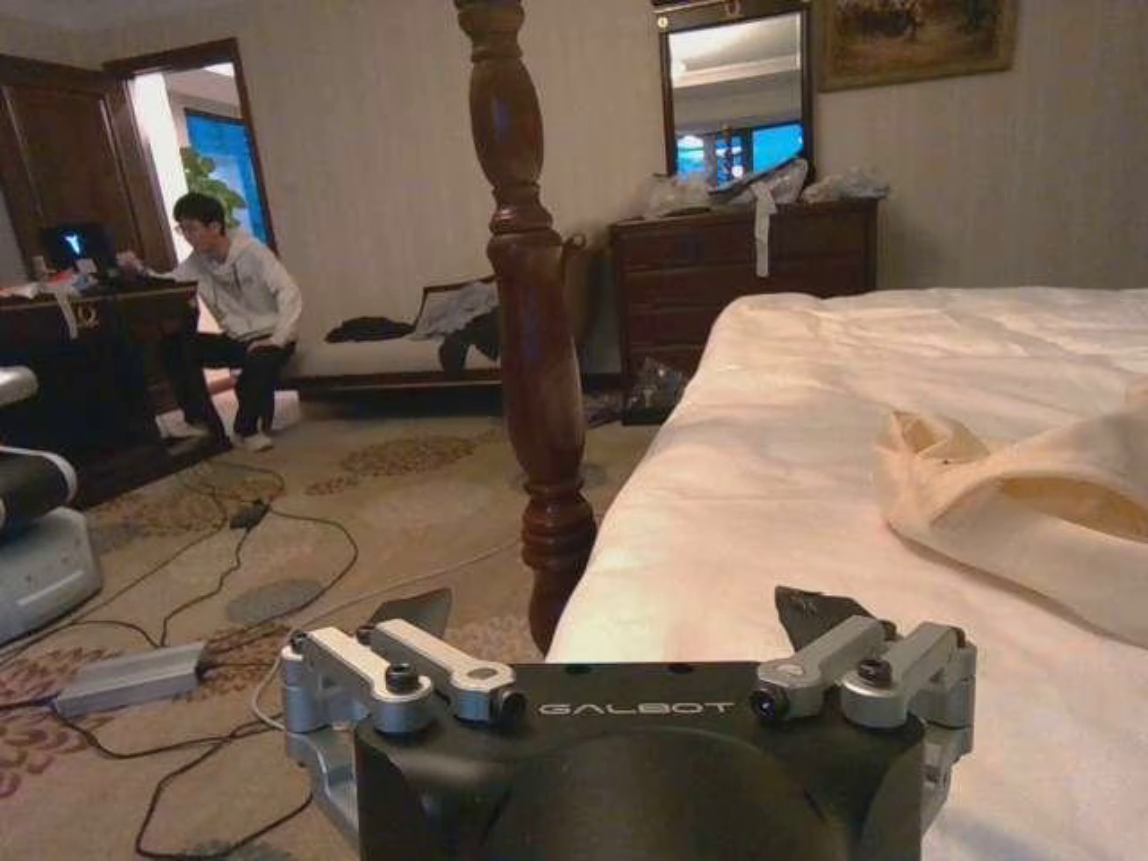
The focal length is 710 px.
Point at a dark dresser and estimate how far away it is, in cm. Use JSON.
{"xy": [745, 277], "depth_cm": 322.1}
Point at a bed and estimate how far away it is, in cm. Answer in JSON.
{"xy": [808, 451], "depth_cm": 61.1}
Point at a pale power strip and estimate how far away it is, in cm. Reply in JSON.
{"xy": [135, 675], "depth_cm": 145.9}
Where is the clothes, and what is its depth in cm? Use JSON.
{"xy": [1032, 512], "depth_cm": 35.8}
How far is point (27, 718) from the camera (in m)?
1.418
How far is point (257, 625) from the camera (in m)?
1.718
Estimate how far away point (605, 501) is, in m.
2.323
